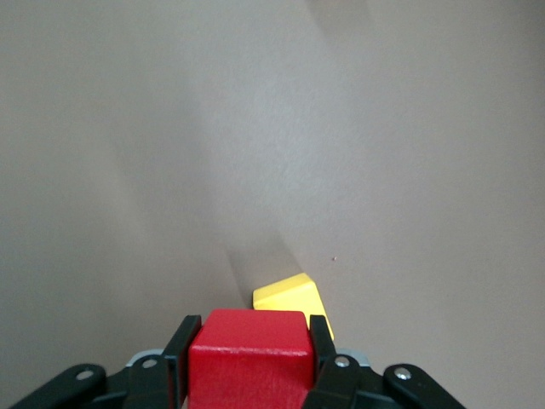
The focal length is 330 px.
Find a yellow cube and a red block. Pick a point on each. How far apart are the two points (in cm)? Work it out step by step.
Yellow cube: pixel (295, 293), depth ≈ 24.9 cm
Red block: pixel (250, 357), depth ≈ 12.4 cm
Difference in the image plane ≈ 2.6 cm
Depth difference = 24.9 − 12.4 = 12.5 cm
Total distance = √(difference in the image plane² + depth difference²) = √(2.6² + 12.5²) = 12.8 cm
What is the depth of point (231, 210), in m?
0.297
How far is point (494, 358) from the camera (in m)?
0.311
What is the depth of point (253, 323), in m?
0.150
